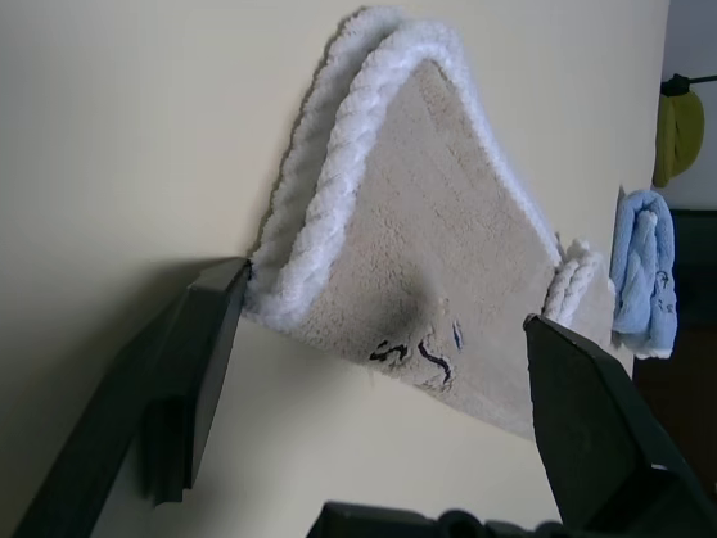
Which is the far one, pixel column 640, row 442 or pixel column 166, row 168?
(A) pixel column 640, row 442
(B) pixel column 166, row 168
B
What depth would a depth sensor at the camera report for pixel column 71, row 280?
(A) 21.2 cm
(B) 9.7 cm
B
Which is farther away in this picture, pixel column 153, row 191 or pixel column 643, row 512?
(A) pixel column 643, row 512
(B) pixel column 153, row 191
B
